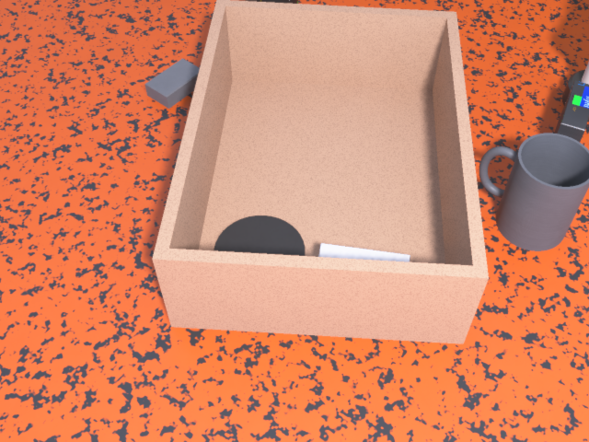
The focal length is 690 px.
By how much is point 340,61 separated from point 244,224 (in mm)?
275

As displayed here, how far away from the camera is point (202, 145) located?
760 millimetres

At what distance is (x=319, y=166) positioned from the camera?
854 mm

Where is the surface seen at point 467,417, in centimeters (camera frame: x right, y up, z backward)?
(16.5, -18.7, -65.4)

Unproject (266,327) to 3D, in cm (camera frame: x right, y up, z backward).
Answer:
(-2.8, -10.8, -70.4)

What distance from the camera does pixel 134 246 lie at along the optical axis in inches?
30.80

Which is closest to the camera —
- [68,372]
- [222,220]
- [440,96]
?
[68,372]

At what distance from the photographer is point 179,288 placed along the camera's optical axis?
65.9cm

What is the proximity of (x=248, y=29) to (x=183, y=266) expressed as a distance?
15.28 inches

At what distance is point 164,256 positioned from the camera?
626 millimetres

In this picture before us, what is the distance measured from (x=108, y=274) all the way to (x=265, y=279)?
21.4 cm

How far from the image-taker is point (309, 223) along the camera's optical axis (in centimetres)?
79.8

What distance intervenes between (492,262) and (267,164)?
294 millimetres

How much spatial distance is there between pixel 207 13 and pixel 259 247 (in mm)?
456

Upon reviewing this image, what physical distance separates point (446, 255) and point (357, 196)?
0.132 m

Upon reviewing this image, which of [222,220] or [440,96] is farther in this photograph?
[440,96]

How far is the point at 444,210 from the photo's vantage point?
785mm

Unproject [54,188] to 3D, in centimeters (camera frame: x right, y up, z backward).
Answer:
(-28.6, 3.9, -83.7)

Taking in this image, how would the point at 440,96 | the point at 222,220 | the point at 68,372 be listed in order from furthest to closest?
the point at 440,96 → the point at 222,220 → the point at 68,372

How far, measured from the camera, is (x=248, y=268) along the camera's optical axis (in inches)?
24.58

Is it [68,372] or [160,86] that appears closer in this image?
[68,372]

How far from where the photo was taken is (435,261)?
76.3 cm
